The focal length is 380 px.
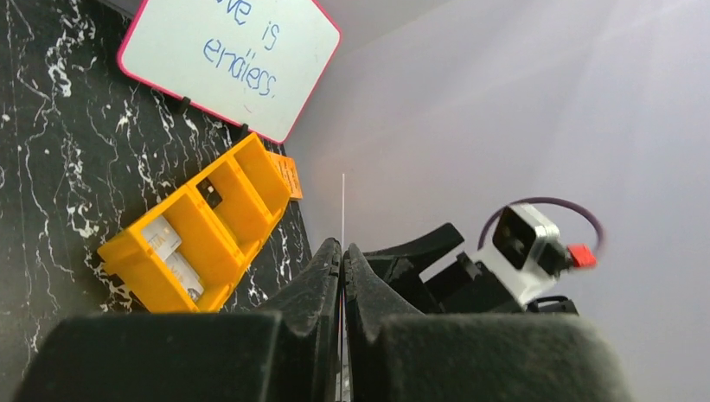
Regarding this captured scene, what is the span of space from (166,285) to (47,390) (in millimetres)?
453

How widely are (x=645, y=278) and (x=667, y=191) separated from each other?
0.158 metres

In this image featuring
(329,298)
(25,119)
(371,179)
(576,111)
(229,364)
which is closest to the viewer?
(229,364)

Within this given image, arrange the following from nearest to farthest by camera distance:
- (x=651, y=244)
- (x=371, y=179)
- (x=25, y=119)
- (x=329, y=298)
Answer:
(x=329, y=298)
(x=25, y=119)
(x=651, y=244)
(x=371, y=179)

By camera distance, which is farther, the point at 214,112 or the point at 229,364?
the point at 214,112

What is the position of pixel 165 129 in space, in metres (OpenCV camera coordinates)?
(-0.312, -0.118, 0.608)

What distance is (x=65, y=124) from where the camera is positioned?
455 millimetres

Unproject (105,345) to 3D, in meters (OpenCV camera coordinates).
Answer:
(-0.021, 0.012, 0.031)

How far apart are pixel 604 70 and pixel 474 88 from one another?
240 mm

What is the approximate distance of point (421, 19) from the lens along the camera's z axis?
89.1 centimetres

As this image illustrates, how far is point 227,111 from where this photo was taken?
28.60 inches

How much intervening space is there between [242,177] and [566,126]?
0.619 m

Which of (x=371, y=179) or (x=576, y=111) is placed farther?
(x=371, y=179)

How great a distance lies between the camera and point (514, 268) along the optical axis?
29.7cm

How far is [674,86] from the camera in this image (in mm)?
671

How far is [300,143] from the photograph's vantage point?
982 mm

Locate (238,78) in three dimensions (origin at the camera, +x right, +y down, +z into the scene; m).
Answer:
(-0.222, -0.233, 0.706)

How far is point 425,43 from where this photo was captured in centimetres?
88.0

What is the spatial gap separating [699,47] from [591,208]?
0.329m

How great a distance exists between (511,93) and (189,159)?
64.6 centimetres

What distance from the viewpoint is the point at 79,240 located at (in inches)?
16.64

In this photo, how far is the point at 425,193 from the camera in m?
0.839
